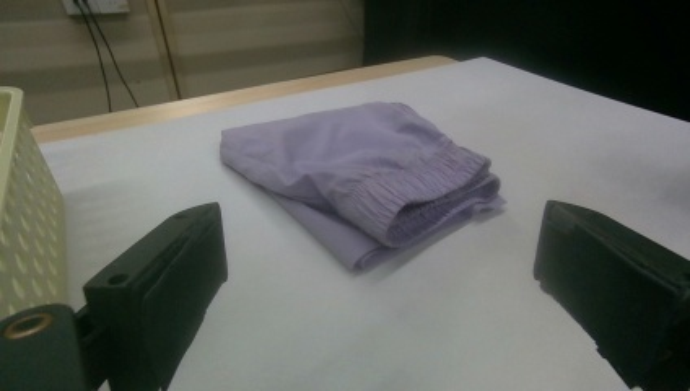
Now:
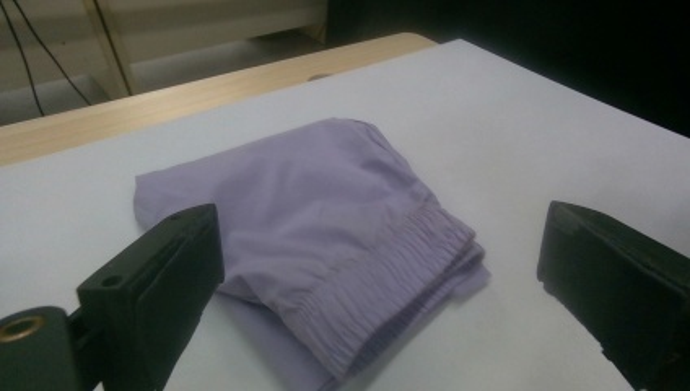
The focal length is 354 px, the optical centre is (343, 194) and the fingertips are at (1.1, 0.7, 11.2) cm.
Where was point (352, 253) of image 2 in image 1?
[391, 170]
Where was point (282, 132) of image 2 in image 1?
[333, 109]
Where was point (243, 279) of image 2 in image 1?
[309, 177]
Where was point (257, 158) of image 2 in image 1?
[315, 121]
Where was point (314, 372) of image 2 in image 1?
[362, 242]
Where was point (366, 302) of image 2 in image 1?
[404, 190]
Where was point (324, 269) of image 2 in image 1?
[370, 173]
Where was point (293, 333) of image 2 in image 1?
[346, 217]
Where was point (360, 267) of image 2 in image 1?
[398, 176]
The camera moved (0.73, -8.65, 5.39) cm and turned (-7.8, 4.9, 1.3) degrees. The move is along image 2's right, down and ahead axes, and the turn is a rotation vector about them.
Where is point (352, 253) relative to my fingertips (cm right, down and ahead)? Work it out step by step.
In image 1: (391, 170)
Lens distortion: small
Corrected for the turn = (391, 170) rotated by (7.8, -4.9, -1.3) degrees = (360, 120)
Shift in y = 120 - 253 = -133 px
Pixels from centre = 120 - 194 = -74 px
Depth = (focal length * move down - pixels from centre * move ahead) / shift = (354 * (-8.65) - (-74) * 5.39) / (-133) = (-3062.1 - (-398.86)) / (-133) = -2663.24 / (-133) = 20.0 cm
Right of the camera = (x - centre x) * depth / focal length = (352 - 343) * 20.0 / 354 = 0.5 cm
Down from the camera = (y - centre y) * depth / focal length = (253 - 194) * 20.0 / 354 = 3.3 cm
From the fingertips = (right, down, depth) - fingertips = (0.5, 3.3, 20.0) - (1.1, 0.7, 11.2) = (-0.6, 2.6, 8.8) cm
Between the fingers? no
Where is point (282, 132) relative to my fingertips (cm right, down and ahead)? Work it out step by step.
In image 1: (333, 109)
Lens distortion: small
Corrected for the turn = (333, 109) rotated by (7.8, -4.9, -1.3) degrees = (299, 56)
Shift in y = 56 - 132 = -76 px
Pixels from centre = 56 - 194 = -138 px
Depth = (focal length * move down - pixels from centre * move ahead) / shift = (354 * (-8.65) - (-138) * 5.39) / (-76) = (-3062.1 - (-743.82)) / (-76) = -2318.28 / (-76) = 30.5 cm
Right of the camera = (x - centre x) * depth / focal length = (282 - 343) * 30.5 / 354 = -5.3 cm
Down from the camera = (y - centre y) * depth / focal length = (132 - 194) * 30.5 / 354 = -5.3 cm
From the fingertips = (right, down, depth) - fingertips = (-5.3, -5.3, 30.5) - (1.1, 0.7, 11.2) = (-6.4, -6.0, 19.3) cm
Between the fingers? no
